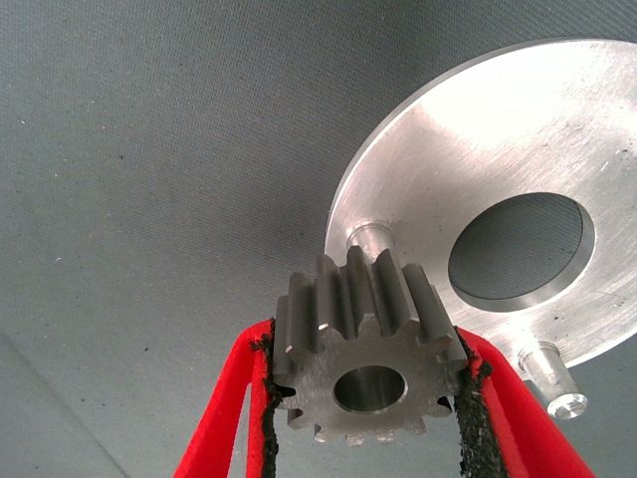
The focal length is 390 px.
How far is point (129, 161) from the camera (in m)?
0.119
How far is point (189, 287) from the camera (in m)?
0.145
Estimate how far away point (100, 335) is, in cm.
15.7
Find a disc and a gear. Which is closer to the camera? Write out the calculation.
Disc: at (531, 119), depth ≈ 10.9 cm
Gear: at (370, 356), depth ≈ 7.4 cm
Depths: 7.4 < 10.9
Closer to the camera: gear
